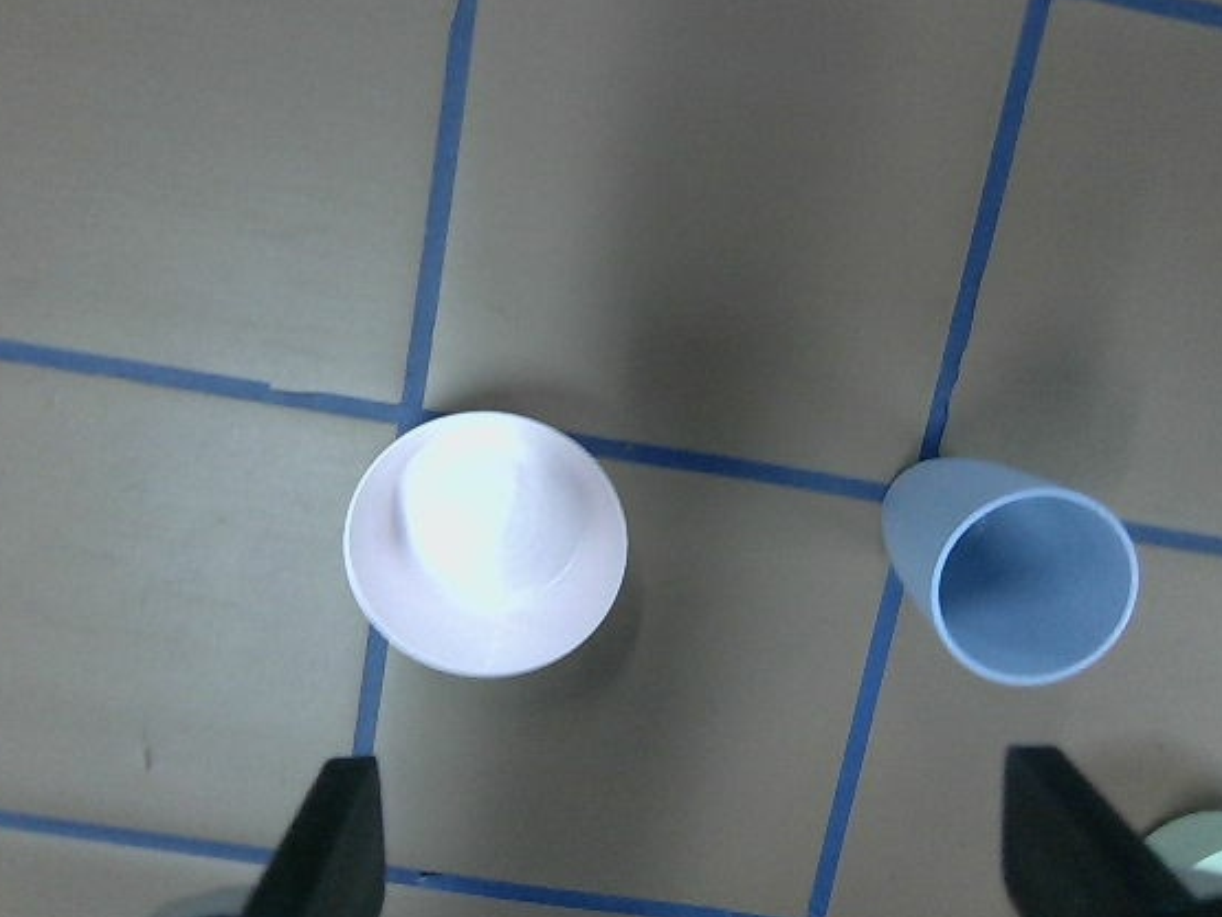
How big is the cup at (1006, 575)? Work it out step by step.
True size ≈ 10.2 cm
Edges: (885, 530), (1127, 621)
Size in the image = √((1127 − 885)² + (621 − 530)²) = 259 px
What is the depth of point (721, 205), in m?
0.452
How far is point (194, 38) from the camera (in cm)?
43.1
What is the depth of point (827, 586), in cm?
48.9
